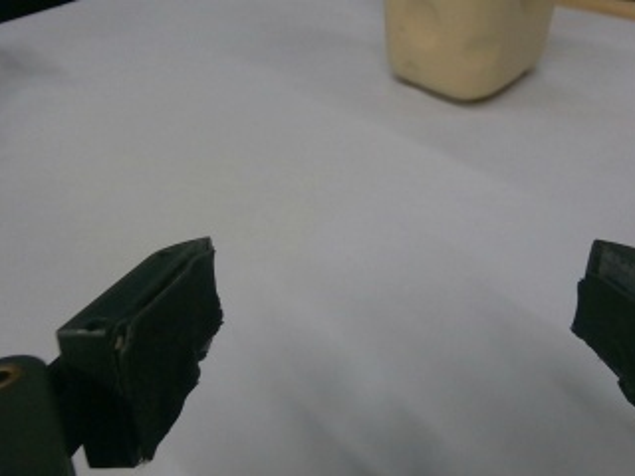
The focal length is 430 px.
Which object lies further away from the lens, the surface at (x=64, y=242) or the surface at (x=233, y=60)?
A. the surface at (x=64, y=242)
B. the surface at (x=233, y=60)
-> B. the surface at (x=233, y=60)
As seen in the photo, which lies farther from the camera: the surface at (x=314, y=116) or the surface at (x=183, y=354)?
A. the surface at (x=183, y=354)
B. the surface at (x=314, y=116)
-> B. the surface at (x=314, y=116)
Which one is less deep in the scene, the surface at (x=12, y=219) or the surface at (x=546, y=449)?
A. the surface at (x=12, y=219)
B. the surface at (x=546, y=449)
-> B. the surface at (x=546, y=449)
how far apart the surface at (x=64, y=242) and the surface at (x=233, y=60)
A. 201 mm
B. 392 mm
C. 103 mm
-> A. 201 mm
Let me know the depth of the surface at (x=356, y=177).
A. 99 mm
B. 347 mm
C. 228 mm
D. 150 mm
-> C. 228 mm
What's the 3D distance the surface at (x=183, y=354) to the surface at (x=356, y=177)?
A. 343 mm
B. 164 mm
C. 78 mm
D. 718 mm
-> B. 164 mm
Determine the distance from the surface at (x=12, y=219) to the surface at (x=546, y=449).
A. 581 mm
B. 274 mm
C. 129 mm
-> B. 274 mm
